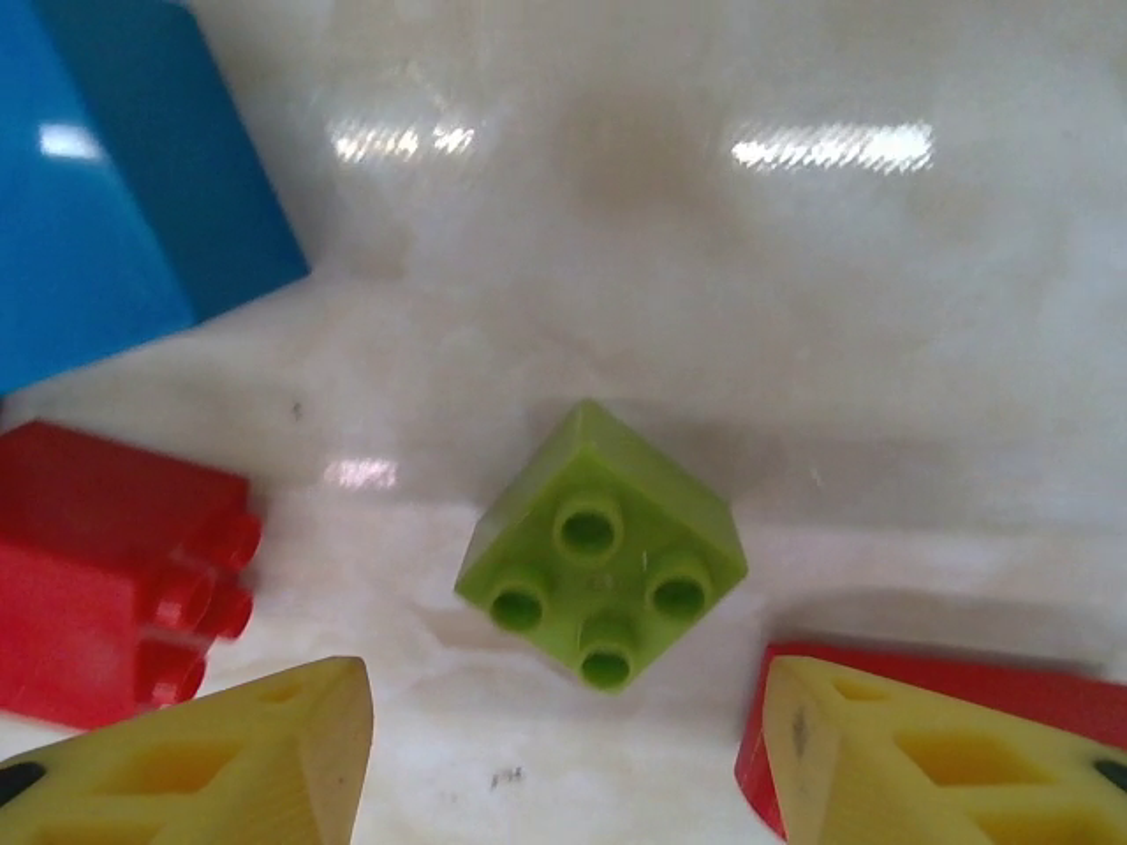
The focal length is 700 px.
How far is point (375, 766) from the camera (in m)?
0.146
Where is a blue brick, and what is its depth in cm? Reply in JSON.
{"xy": [106, 194], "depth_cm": 7.1}
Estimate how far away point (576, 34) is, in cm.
9.1
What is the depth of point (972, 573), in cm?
11.8
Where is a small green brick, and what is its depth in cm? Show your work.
Position in the image: (603, 567)
Endpoints: (535, 645), (678, 467)
Size in pixels = sqrt((678 - 535)^2 + (645 - 467)^2) = 228 px
True size: about 3.6 cm
Distance = focal length * true size / size in pixels = 700 * 3.6 / 228 = 11.1 cm
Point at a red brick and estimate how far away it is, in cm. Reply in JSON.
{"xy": [115, 573], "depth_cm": 9.4}
